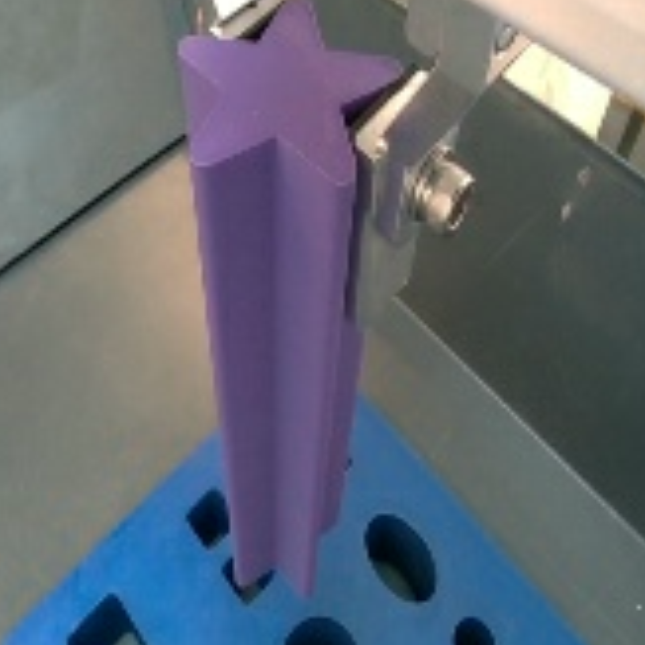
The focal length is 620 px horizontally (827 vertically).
The spot at (385, 631) further away than the spot at (108, 132)? (yes/no) No.
Need the farther of the spot at (595, 239) and the spot at (271, 607) from the camera. The spot at (595, 239).
how far the spot at (96, 176) from the spot at (595, 239) Approx. 39.3 cm.
how about the spot at (96, 176), is it farther than 30 cm from the camera
(yes/no) Yes.
